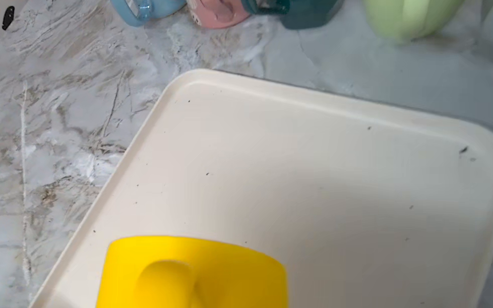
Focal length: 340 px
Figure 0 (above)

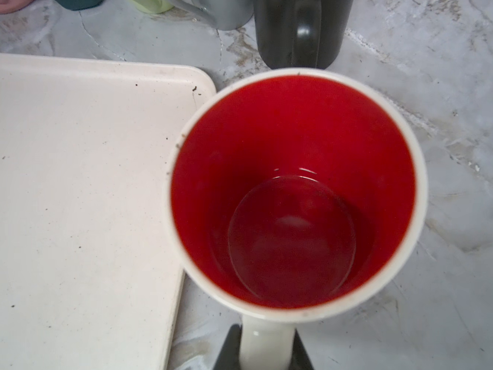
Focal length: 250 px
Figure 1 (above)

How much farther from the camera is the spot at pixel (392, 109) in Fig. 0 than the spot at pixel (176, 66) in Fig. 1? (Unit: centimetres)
6.3 cm
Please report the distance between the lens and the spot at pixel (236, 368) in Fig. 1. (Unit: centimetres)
6.5 cm
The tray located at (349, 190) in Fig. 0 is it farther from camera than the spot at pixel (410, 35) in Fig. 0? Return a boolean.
False
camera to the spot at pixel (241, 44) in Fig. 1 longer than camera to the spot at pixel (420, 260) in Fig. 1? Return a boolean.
True
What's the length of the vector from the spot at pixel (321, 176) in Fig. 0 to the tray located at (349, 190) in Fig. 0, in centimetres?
2.1 cm
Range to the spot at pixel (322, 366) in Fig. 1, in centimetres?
15.5 cm
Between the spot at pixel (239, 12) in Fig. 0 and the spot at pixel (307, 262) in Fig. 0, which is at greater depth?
The spot at pixel (239, 12) in Fig. 0
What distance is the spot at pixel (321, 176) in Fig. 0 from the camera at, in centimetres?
28.8 cm
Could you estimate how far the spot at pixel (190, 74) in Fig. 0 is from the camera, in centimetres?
35.6 cm
